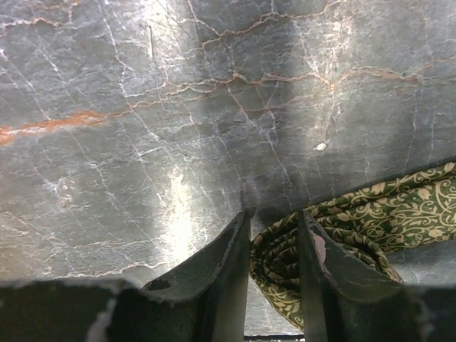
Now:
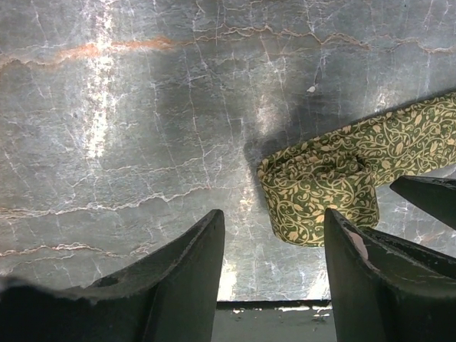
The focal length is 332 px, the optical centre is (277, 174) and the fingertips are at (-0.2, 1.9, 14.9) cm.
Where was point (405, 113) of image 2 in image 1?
out of view
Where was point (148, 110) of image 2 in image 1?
[98, 191]
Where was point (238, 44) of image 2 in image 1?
[197, 105]
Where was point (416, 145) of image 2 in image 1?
out of view
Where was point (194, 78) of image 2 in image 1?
[144, 153]
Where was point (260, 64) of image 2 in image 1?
[235, 125]
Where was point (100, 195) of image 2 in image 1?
[77, 267]
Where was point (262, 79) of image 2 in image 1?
[242, 143]
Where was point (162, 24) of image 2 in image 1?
[78, 94]
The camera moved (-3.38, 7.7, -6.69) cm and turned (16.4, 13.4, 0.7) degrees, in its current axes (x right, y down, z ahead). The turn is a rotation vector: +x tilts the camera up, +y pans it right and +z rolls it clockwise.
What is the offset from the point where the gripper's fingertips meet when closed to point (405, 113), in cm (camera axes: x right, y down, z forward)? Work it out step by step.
Same point in image 1: out of view, so can't triangulate
Depth by eye ≈ 21.0 cm
Right of the camera = (x - centre x) * depth / focal length = (405 - 277) * 21.0 / 332 = 8.1 cm
Down from the camera = (y - centre y) * depth / focal length = (113 - 174) * 21.0 / 332 = -3.9 cm
From the fingertips = (right, down, depth) - fingertips = (8.1, -3.9, 21.0) - (-0.2, 1.9, 14.9) = (8.3, -5.8, 6.1) cm
Between the fingers? no
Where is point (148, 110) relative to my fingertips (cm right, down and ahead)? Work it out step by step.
Same point in image 1: (98, 191)
Lens distortion: small
Corrected for the turn = (98, 191) rotated by (-16.4, -13.4, -0.7) degrees = (-36, 307)
Parallax in y = 307 - 110 = 197 px
Pixels from centre = 307 - 174 = 133 px
Depth = (focal length * move down - pixels from centre * move ahead) / parallax = (332 * 7.7 - 133 * (-6.69)) / 197 = (2556.4 - (-889.77)) / 197 = 3446.17 / 197 = 17.5 cm
Right of the camera = (x - centre x) * depth / focal length = (148 - 277) * 17.5 / 332 = -6.8 cm
Down from the camera = (y - centre y) * depth / focal length = (110 - 174) * 17.5 / 332 = -3.4 cm
From the fingertips = (right, down, depth) - fingertips = (-6.8, -3.4, 17.5) - (-0.2, 1.9, 14.9) = (-6.6, -5.3, 2.6) cm
Between the fingers? no
